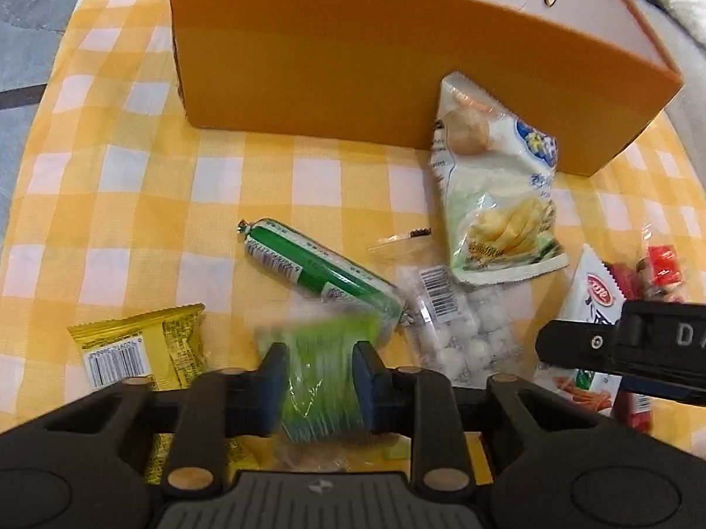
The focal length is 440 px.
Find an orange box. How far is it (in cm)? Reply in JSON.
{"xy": [378, 51], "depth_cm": 18.9}
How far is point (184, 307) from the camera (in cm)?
18.6
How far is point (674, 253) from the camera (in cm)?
21.2
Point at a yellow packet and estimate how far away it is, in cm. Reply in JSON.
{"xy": [142, 343], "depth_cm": 17.7}
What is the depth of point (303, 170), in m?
0.24
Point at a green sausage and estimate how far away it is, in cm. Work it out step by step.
Location: (318, 267)
Endpoints: (239, 223), (401, 318)
Size in the image = sqrt((401 - 239)**2 + (318 - 223)**2) = 188 px
Real size ~ 9.2 cm
Distance = focal length * real size / size in the image = 440 * 9.2 / 188 = 21.5 cm
